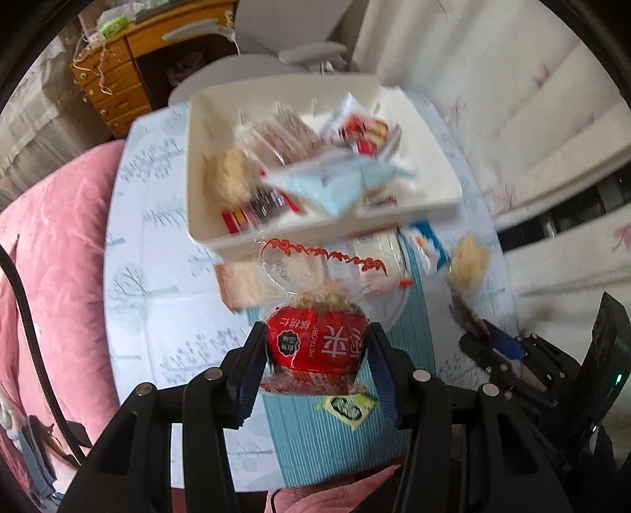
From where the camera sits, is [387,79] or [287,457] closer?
[287,457]

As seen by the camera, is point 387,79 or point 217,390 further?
point 387,79

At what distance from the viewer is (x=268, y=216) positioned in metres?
0.293

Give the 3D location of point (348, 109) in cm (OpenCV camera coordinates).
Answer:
(5.0, -22.9, 29.9)

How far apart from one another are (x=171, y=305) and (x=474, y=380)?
0.444 meters

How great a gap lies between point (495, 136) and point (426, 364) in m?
0.392

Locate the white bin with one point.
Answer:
(209, 237)

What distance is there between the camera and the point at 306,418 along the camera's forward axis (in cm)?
25.2

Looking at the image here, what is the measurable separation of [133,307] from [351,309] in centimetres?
30.0

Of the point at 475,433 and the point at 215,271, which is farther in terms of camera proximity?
the point at 215,271

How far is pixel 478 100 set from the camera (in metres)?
0.292

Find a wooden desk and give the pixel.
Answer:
[118, 67]

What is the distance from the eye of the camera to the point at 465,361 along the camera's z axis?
290 mm

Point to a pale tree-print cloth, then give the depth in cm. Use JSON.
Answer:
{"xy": [158, 276], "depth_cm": 27.2}

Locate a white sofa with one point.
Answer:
(532, 118)

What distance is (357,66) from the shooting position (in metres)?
0.523

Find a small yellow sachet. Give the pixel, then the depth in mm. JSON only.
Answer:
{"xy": [349, 409], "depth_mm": 245}

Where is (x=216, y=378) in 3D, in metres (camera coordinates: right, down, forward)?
(-0.035, 0.040, 0.076)

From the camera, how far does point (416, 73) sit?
388mm

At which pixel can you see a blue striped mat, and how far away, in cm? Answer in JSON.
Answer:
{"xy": [335, 446], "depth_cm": 24.7}

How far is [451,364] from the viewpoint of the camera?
28.7 centimetres

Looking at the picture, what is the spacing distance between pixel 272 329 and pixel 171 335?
22.9cm

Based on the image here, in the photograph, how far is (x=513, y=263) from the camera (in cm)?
32.4
